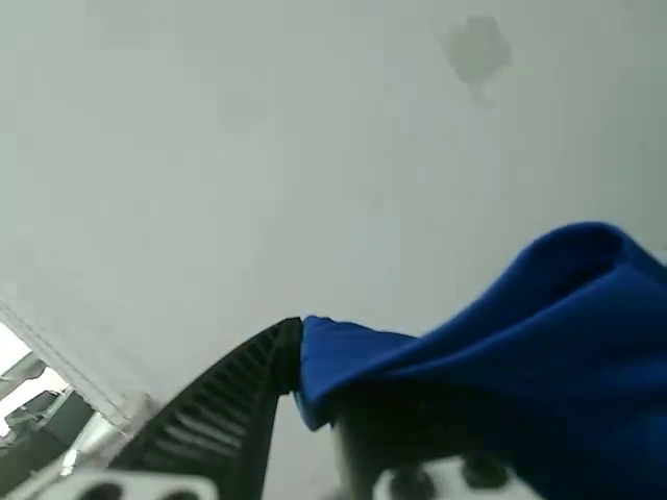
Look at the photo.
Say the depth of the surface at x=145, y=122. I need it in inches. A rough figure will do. around 20 in
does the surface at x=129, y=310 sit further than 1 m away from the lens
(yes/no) no
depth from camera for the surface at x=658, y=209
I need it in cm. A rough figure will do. around 55 cm
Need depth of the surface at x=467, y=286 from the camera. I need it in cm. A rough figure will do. around 57 cm
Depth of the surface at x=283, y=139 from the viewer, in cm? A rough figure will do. around 52 cm
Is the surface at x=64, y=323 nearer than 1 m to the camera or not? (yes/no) yes
